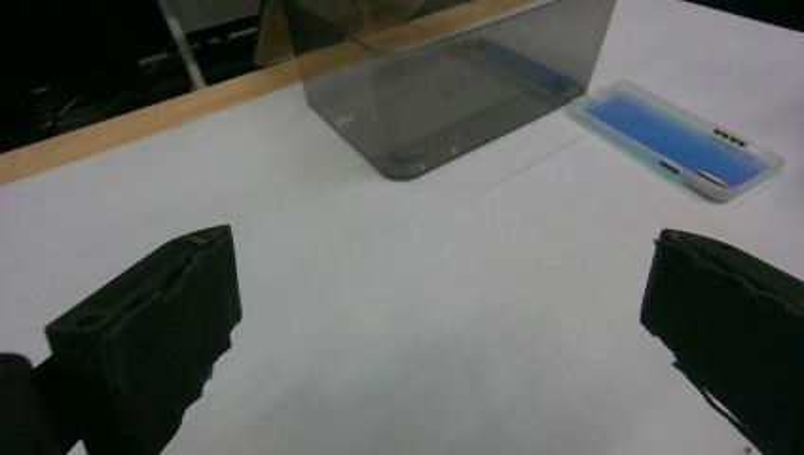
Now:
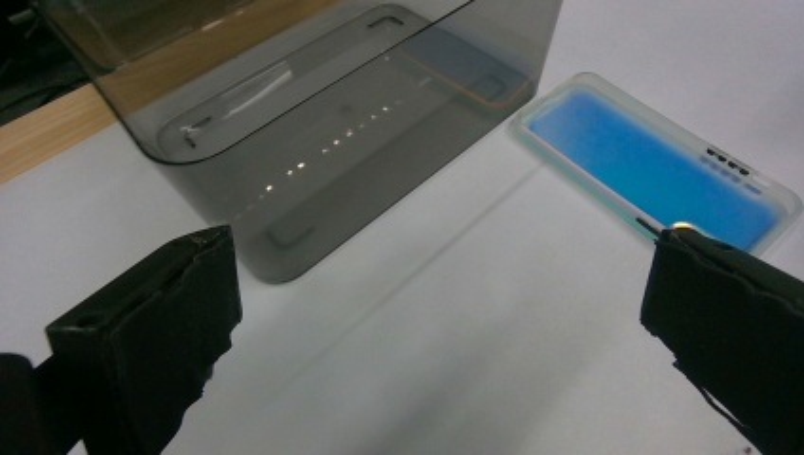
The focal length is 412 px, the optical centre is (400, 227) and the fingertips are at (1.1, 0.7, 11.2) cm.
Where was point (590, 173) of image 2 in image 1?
[629, 136]
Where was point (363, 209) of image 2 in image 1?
[461, 142]
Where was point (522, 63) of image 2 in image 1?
[575, 75]
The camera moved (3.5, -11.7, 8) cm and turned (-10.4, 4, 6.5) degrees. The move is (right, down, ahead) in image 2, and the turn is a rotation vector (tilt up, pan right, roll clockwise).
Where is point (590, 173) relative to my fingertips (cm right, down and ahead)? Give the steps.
Same point in image 1: (629, 136)
Lens distortion: small
Corrected for the turn = (629, 136) rotated by (10.4, -4, -6.5) degrees = (590, 33)
Parallax in y = 33 - 173 = -140 px
Pixels from centre = 33 - 227 = -194 px
Depth = (focal length × move down - pixels from centre × move ahead) / parallax = (412 × (-11.7) - (-194) × 8) / (-140) = (-4820.4 - (-1552)) / (-140) = -3268.4 / (-140) = 23.3 cm
Right of the camera = (x - centre x) × depth / focal length = (590 - 400) × 23.3 / 412 = 10.7 cm
Down from the camera = (y - centre y) × depth / focal length = (173 - 227) × 23.3 / 412 = -3.1 cm
Offset = (right, down, depth) - fingertips = (10.7, -3.1, 23.3) - (1.1, 0.7, 11.2) = (9.6, -3.8, 12.1) cm
Would closing now pinch that exact spot? no
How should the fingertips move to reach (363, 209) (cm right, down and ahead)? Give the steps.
Same point in image 1: (461, 142)
Lens distortion: small
Corrected for the turn = (461, 142) rotated by (10.4, -4, -6.5) degrees = (420, 56)
Parallax in y = 56 - 209 = -153 px
Pixels from centre = 56 - 227 = -171 px
Depth = (focal length × move down - pixels from centre × move ahead) / parallax = (412 × (-11.7) - (-171) × 8) / (-153) = (-4820.4 - (-1368)) / (-153) = -3452.4 / (-153) = 22.6 cm
Right of the camera = (x - centre x) × depth / focal length = (363 - 400) × 22.6 / 412 = -2.0 cm
Down from the camera = (y - centre y) × depth / focal length = (209 - 227) × 22.6 / 412 = -1.0 cm
Offset = (right, down, depth) - fingertips = (-2.0, -1.0, 22.6) - (1.1, 0.7, 11.2) = (-3.1, -1.7, 11.4) cm
Would closing now pinch that exact spot? no
